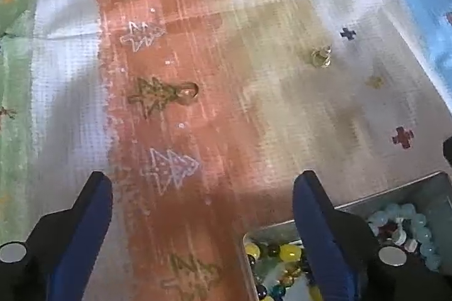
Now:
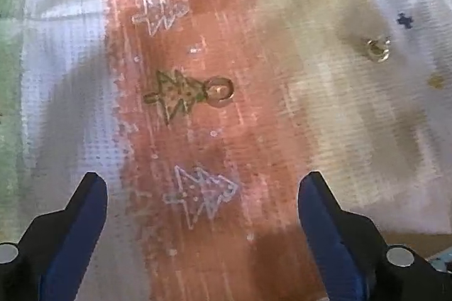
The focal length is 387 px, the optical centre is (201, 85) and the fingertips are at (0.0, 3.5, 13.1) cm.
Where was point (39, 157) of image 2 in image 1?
[45, 143]
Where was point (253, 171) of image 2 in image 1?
[211, 153]
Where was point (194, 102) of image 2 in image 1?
[167, 102]
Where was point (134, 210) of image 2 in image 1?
[117, 181]
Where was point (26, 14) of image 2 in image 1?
[35, 35]
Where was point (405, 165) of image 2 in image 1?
[342, 149]
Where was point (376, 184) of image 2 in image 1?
[316, 164]
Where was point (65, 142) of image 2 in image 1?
[65, 132]
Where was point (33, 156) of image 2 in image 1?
[39, 143]
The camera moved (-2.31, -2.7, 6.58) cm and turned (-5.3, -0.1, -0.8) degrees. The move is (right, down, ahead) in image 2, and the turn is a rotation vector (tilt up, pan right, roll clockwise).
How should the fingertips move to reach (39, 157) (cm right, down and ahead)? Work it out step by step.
Match in image 1: (45, 143)
Lens distortion: large, but it mostly cancels out here
Corrected for the turn = (45, 143) rotated by (5.3, 0.1, 0.8) degrees = (47, 105)
Parallax in y = 105 - 157 = -52 px
Pixels from centre = 105 - 85 = 20 px
Depth = (focal length * move down - pixels from centre * move ahead) / parallax = (387 * (-2.7) - 20 * 6.58) / (-52) = (-1044.9 - 131.6) / (-52) = -1176.5 / (-52) = 22.6 cm
Right of the camera: about -10.1 cm
Down from the camera: about 4.5 cm
Offset = (right, down, depth) - fingertips = (-10.1, 4.5, 22.6) - (0.0, 3.5, 13.1) = (-10.1, 1.0, 9.5) cm
Between the fingers? no
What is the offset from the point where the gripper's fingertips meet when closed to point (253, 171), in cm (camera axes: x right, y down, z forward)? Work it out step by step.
Match in image 1: (211, 153)
Lens distortion: small
Corrected for the turn = (211, 153) rotated by (5.3, 0.1, 0.8) degrees = (211, 117)
Parallax in y = 117 - 171 = -54 px
Pixels from centre = 117 - 85 = 32 px
Depth = (focal length * move down - pixels from centre * move ahead) / parallax = (387 * (-2.7) - 32 * 6.58) / (-54) = (-1044.9 - 210.56) / (-54) = -1255.46 / (-54) = 23.2 cm
Right of the camera = (x - centre x) * depth / focal length = (253 - 201) * 23.2 / 387 = 3.1 cm
Down from the camera = (y - centre y) * depth / focal length = (171 - 85) * 23.2 / 387 = 5.2 cm
Offset = (right, down, depth) - fingertips = (3.1, 5.2, 23.2) - (0.0, 3.5, 13.1) = (3.1, 1.7, 10.1) cm
Between the fingers? no
